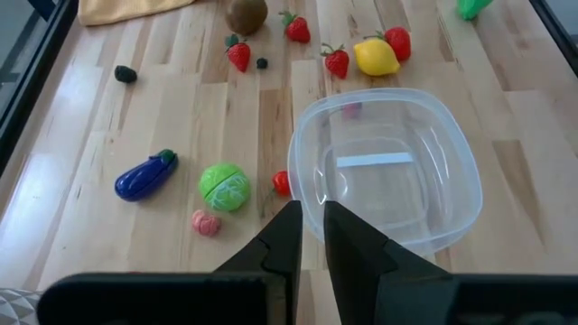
the tupperware at [298, 181] distance from viewpoint: 12.7 inches
additional distance the surface at [231, 67] beyond the surface at [260, 211]: 3.7 inches
deeper object, the surface at [61, 62] vs the surface at [335, 147]: The surface at [61, 62]
the surface at [196, 246] camera depth: 11.9 inches
the surface at [530, 174] distance from lens: 12.2 inches
measured depth of the surface at [444, 114]: 13.7 inches
the tupperware at [298, 181] / the surface at [196, 246] distance: 5.0 inches
